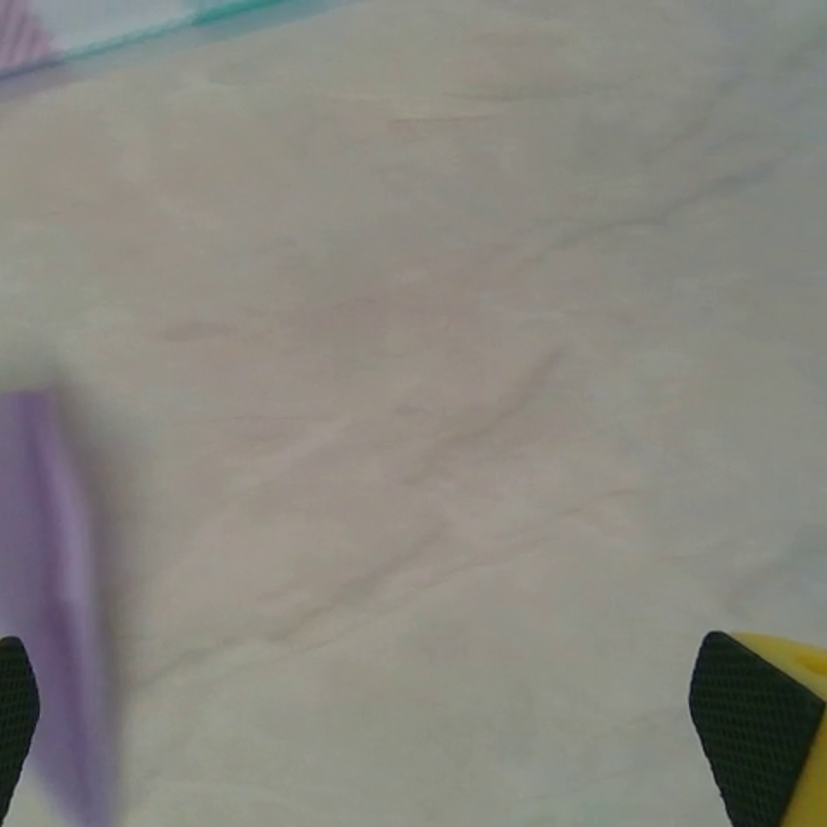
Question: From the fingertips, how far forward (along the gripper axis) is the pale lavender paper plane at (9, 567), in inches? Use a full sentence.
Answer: Ignoring sideways offset, the pale lavender paper plane at (9, 567) is ahead of the fingertips along the gripper's pointing direction by 7.1 inches.

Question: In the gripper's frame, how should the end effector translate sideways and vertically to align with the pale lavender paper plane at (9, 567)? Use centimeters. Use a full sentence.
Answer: To line the gripper up with the pale lavender paper plane at (9, 567) in its own frame, it should move 16.1 centimeters left and 12.8 centimeters down.

